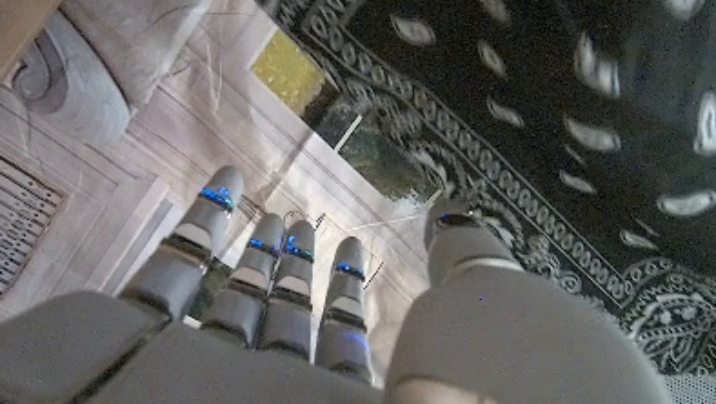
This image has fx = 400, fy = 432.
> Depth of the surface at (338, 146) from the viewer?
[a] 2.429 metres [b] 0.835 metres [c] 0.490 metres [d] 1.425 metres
[c]
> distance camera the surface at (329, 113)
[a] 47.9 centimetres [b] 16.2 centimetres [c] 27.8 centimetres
[a]
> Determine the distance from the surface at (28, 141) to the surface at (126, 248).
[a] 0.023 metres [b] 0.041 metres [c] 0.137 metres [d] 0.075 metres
[c]
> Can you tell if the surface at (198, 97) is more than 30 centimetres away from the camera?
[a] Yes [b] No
[a]
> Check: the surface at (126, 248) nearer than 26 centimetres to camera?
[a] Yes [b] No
[b]
